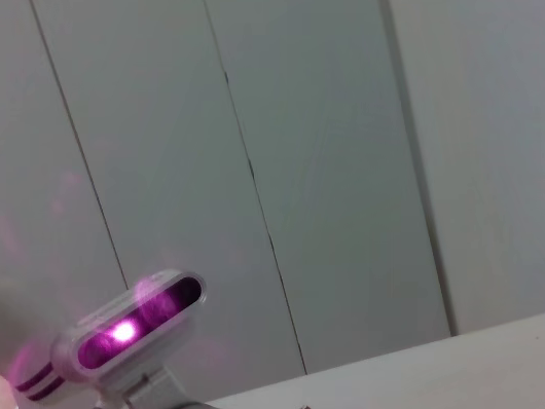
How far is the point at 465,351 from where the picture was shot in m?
0.722

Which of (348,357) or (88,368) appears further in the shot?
(348,357)

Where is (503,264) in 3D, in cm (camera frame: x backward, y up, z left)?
(-101.2, -9.8, -37.4)

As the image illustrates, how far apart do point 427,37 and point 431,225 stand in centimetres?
44.0

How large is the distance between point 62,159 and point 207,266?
0.393 m

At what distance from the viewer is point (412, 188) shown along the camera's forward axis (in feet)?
4.381

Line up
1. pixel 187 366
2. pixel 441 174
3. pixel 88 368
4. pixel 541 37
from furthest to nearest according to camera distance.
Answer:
1. pixel 187 366
2. pixel 441 174
3. pixel 541 37
4. pixel 88 368

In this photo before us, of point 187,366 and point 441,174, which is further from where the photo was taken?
point 187,366

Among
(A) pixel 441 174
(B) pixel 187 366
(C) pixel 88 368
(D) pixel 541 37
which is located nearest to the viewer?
(C) pixel 88 368

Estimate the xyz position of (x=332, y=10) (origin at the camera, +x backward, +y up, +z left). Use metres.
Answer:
(-1.275, 0.392, -0.122)

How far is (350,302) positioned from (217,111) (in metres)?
0.517

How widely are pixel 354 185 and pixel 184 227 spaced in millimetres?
387

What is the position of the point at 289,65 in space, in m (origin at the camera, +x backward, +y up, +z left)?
(-1.302, 0.290, -0.035)

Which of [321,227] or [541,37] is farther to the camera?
[321,227]

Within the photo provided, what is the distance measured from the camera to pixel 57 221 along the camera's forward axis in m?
1.403

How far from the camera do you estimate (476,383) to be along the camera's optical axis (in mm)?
651

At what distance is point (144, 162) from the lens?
4.474 ft

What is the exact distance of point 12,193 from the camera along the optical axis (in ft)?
4.577

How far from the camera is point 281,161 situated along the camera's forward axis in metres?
1.343

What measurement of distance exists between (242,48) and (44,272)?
67.5 cm

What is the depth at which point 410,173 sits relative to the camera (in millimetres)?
1329

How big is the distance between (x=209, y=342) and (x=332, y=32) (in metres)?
0.741

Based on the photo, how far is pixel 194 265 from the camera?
1.403m
